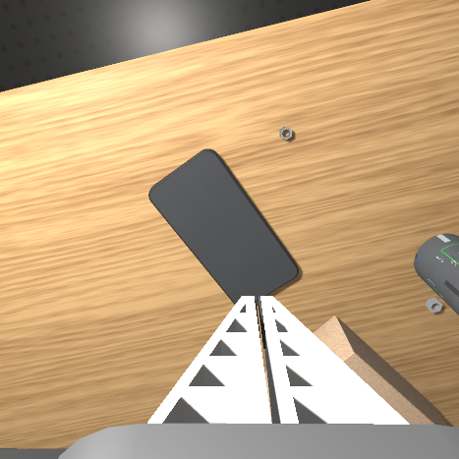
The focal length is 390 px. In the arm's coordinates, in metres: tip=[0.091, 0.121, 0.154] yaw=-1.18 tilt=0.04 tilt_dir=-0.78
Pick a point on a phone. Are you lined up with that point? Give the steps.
Phone: pixel (223, 227)
Where the gripper would land: (232, 172)
Error right in the picture ≈ -0.008 m
Error up in the picture ≈ -0.049 m
Picture right, in the arm's axes = (cos(yaw), sin(yaw)) = (cos(-1.18), sin(-1.18)) = (0.381, -0.925)
Picture up, in the arm's axes = (-sin(yaw), cos(yaw)) = (0.925, 0.381)
Move = error right · picture right + error up · picture up = -0.008 · (0.381, -0.925) + (-0.049) · (0.925, 0.381) = (-0.048, -0.011) m
Goal = tip + move = (0.091, 0.121) + (-0.048, -0.011) = (0.043, 0.110) m
Distance to move = √((-0.048)² + (-0.011)²) = 0.049 m
Lined up (within 0.02 m)? 0.049 ≥ 0.02, so no
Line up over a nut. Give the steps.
Nut: pixel (288, 136)
Where the gripper would land: (232, 172)
Error right in the picture ≈ 0.048 m
Error up in the picture ≈ 0.031 m
Picture right, in the arm's axes = (cos(yaw), sin(yaw)) = (cos(-1.18), sin(-1.18)) = (0.381, -0.925)
Picture up, in the arm's axes = (-sin(yaw), cos(yaw)) = (0.925, 0.381)
Move = error right · picture right + error up · picture up = 0.048 · (0.381, -0.925) + 0.031 · (0.925, 0.381) = (0.047, -0.033) m
Goal = tip + move = (0.091, 0.121) + (0.047, -0.033) = (0.138, 0.088) m
Distance to move = √(0.047² + (-0.033)²) = 0.057 m
Already lined up (within 0.02 m)? 0.057 ≥ 0.02, so no
